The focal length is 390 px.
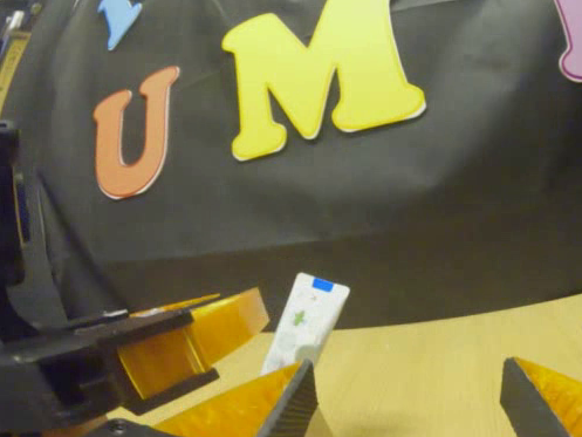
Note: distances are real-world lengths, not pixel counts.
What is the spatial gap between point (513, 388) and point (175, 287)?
28.41 inches

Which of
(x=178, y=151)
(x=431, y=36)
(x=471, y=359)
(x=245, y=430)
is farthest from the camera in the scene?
(x=178, y=151)

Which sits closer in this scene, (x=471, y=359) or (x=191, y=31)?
(x=471, y=359)

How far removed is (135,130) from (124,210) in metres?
0.198

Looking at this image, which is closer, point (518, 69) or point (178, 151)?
point (518, 69)

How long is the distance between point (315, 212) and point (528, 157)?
339 mm

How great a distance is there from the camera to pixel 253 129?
64.4 centimetres

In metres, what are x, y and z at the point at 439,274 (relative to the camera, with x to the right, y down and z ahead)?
(0.223, 0.100, 0.535)

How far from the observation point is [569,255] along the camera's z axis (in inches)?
17.27

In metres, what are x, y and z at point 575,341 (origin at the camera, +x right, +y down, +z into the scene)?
(0.323, 0.177, 0.329)

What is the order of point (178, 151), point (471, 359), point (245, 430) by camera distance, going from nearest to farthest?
point (245, 430) < point (471, 359) < point (178, 151)

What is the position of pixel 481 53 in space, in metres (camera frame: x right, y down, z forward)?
(0.259, -0.276, 0.442)

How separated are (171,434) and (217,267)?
617mm

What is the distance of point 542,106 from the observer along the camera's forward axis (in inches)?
16.04

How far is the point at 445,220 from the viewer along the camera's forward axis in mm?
510

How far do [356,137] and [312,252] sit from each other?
0.220m

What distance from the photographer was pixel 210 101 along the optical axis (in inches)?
27.37

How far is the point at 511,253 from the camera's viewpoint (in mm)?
479

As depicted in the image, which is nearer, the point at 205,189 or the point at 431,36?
the point at 431,36

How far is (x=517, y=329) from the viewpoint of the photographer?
422 millimetres

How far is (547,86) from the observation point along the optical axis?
0.397 meters

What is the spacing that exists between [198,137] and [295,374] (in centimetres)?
64.1

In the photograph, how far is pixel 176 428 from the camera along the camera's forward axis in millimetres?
97
